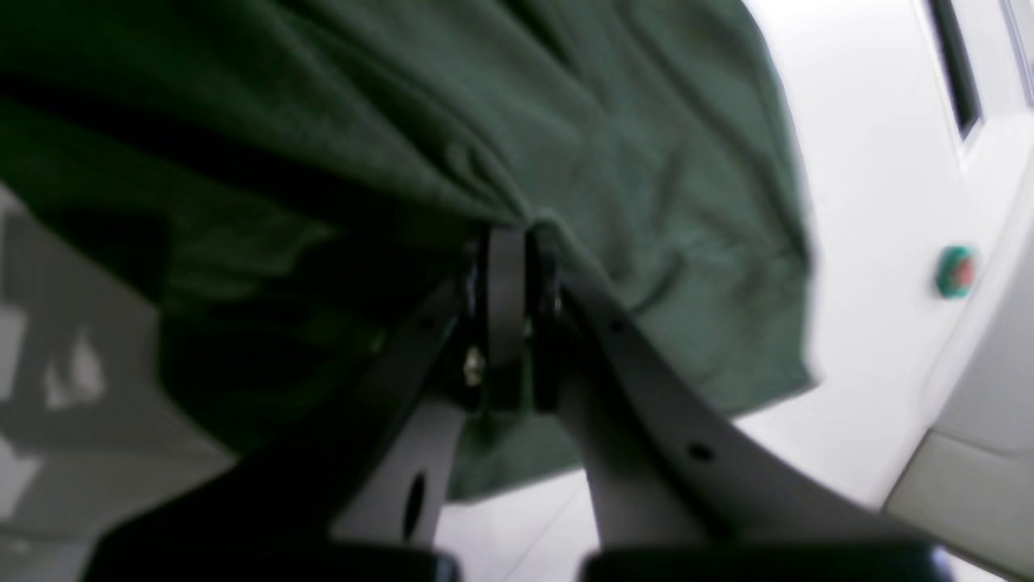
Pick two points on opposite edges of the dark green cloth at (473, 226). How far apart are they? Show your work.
Real size ≈ 39.4 cm
Endpoints: (50, 226), (802, 226)
Size in the image = 802 - 50 = 752 px
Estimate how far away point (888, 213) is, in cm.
39.2
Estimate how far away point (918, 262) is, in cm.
43.4
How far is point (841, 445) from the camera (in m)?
0.420
